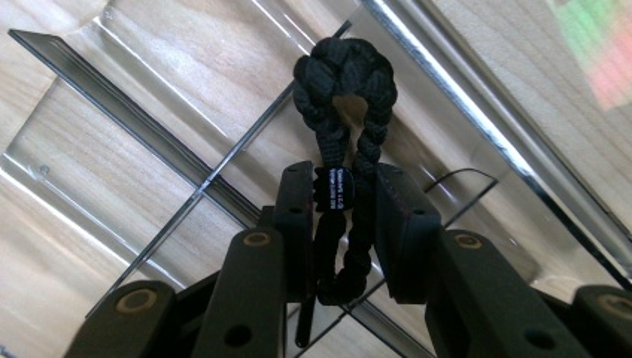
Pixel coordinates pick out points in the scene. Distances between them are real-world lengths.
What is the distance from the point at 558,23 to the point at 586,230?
2.68 inches

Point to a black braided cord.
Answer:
[343, 96]

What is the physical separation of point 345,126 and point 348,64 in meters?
0.018

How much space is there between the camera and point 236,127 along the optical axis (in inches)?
4.32

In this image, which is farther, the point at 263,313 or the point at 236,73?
the point at 236,73

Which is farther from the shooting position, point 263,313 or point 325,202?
point 325,202

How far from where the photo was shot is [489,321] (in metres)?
0.049

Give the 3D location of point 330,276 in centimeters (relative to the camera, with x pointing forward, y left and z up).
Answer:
(9.7, -0.4, -2.9)

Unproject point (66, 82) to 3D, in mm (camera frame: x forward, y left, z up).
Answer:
(106, 82, 32)

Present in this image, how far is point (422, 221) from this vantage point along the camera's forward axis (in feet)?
0.235

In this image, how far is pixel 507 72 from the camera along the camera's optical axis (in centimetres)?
10.5

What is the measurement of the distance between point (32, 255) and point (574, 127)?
0.672ft

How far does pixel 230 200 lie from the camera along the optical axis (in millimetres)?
118

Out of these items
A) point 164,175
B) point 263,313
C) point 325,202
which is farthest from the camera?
point 164,175

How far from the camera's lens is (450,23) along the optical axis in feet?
0.331

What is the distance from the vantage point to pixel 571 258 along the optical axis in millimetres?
122

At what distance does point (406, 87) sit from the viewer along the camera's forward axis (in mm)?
106

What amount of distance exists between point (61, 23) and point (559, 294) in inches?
8.00
